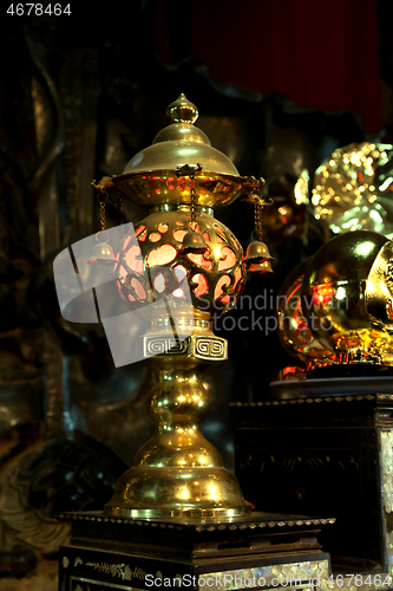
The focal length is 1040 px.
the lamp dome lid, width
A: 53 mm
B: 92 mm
B
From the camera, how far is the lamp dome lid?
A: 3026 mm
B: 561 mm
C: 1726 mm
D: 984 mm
D
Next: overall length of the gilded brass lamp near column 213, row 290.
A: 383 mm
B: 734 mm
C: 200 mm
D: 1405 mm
A
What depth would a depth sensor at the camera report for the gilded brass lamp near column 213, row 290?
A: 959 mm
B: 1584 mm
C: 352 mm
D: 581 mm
A
